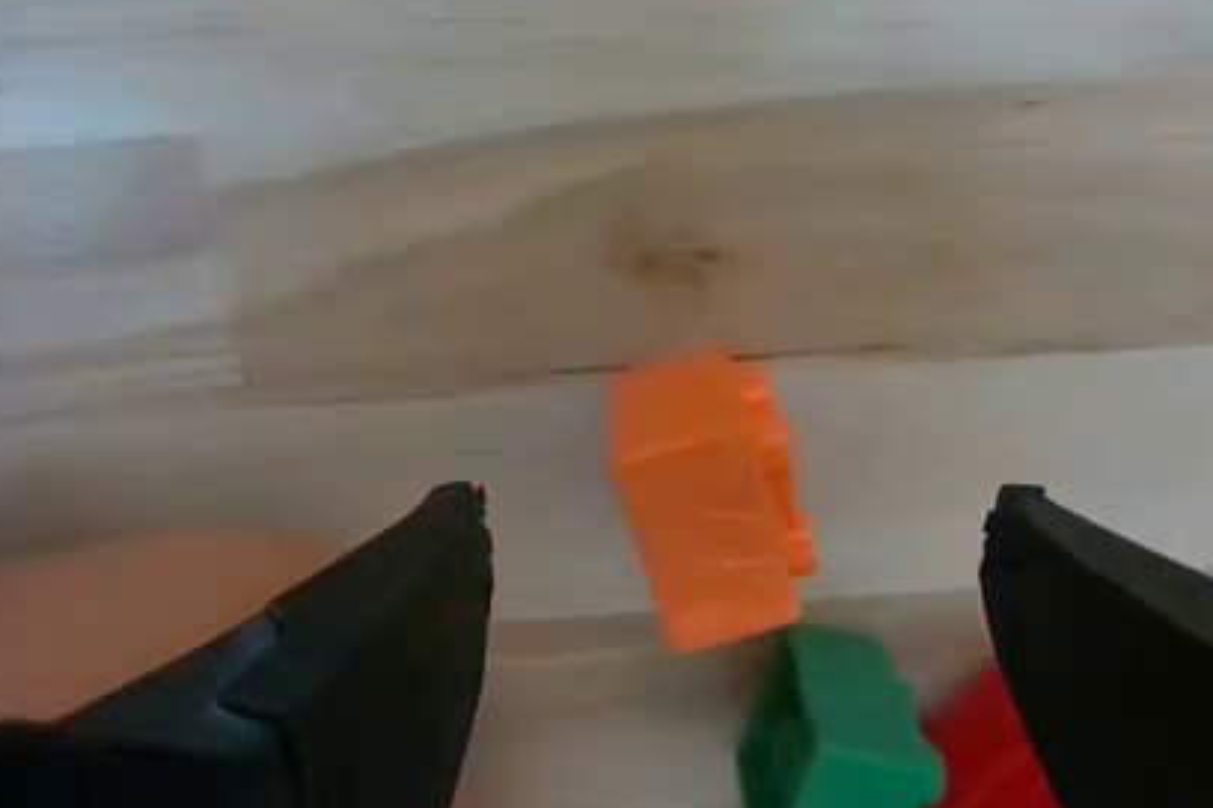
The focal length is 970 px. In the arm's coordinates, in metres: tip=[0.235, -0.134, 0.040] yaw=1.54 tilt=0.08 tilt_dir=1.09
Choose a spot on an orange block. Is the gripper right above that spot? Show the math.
Orange block: at (712, 500)
Spot straight below the gripper: (722, 458)
Error right in the picture ≈ -0.001 m
Error up in the picture ≈ -0.006 m
Picture right, in the arm's axes = (cos(yaw), sin(yaw)) = (cos(1.54), sin(1.54)) = (0.031, 1.000)
Picture up, in the arm's axes = (-sin(yaw), cos(yaw)) = (-1.000, 0.031)
Move = error right · picture right + error up · picture up = -0.001 · (0.031, 1.000) + (-0.006) · (-1.000, 0.031) = (0.006, -0.001) m
Target = tip + move = (0.235, -0.134) + (0.006, -0.001) = (0.241, -0.135) m
Distance to move = √(0.006² + (-0.001)²) = 0.006 m
Lined up (within 0.02 m)? 0.006 < 0.02, so yes
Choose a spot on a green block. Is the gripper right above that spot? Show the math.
Green block: at (839, 758)
Spot straight below the gripper: (722, 458)
Error right in the picture ≈ 0.020 m
Error up in the picture ≈ -0.052 m
Picture right, in the arm's axes = (cos(yaw), sin(yaw)) = (cos(1.54), sin(1.54)) = (0.031, 1.000)
Picture up, in the arm's axes = (-sin(yaw), cos(yaw)) = (-1.000, 0.031)
Move = error right · picture right + error up · picture up = 0.020 · (0.031, 1.000) + (-0.052) · (-1.000, 0.031) = (0.053, 0.018) m
Target = tip + move = (0.235, -0.134) + (0.053, 0.018) = (0.288, -0.116) m
Distance to move = √(0.053² + 0.018²) = 0.056 m
Lined up (within 0.02 m)? 0.056 ≥ 0.02, so no
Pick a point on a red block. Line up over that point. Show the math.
Red block: at (994, 788)
Spot straight below the gripper: (722, 458)
Error right in the picture ≈ 0.048 m
Error up in the picture ≈ -0.068 m
Picture right, in the arm's axes = (cos(yaw), sin(yaw)) = (cos(1.54), sin(1.54)) = (0.031, 1.000)
Picture up, in the arm's axes = (-sin(yaw), cos(yaw)) = (-1.000, 0.031)
Move = error right · picture right + error up · picture up = 0.048 · (0.031, 1.000) + (-0.068) · (-1.000, 0.031) = (0.069, 0.046) m
Target = tip + move = (0.235, -0.134) + (0.069, 0.046) = (0.304, -0.088) m
Distance to move = √(0.069² + 0.046²) = 0.083 m
Already lined up (within 0.02 m)? 0.083 ≥ 0.02, so no
